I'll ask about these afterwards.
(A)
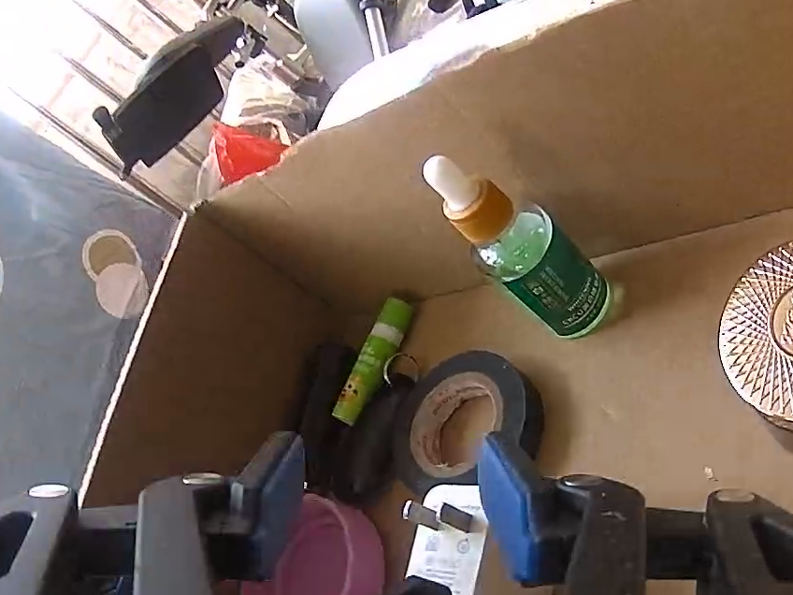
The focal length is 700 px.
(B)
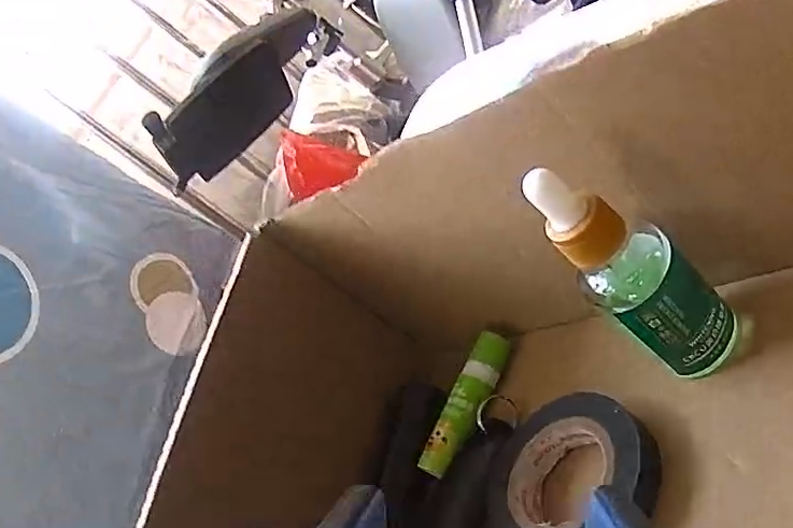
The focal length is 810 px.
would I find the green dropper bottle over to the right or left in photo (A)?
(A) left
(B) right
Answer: B
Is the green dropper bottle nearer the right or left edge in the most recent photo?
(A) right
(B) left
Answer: A
